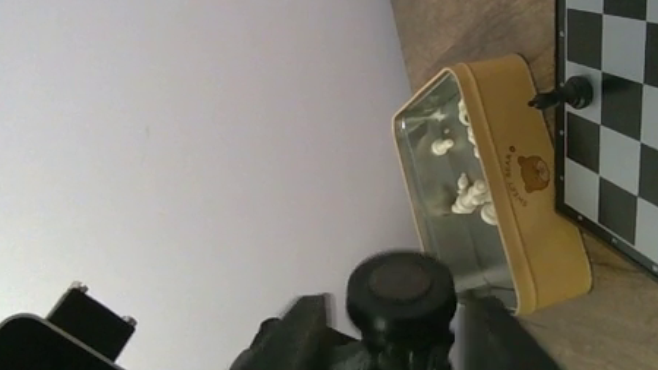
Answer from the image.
Determine the axial distance between the fingertips and the tan tray located at (519, 189). Reply in plain English.
Answer: Along the tool axis, the tan tray located at (519, 189) sits beyond the tool tip by 264mm.
If the gripper were to line up with the tan tray located at (519, 189), would it shift left or right? Reply in plain English.
Answer: Horizontally, the tan tray located at (519, 189) is offset from the gripper to the right.
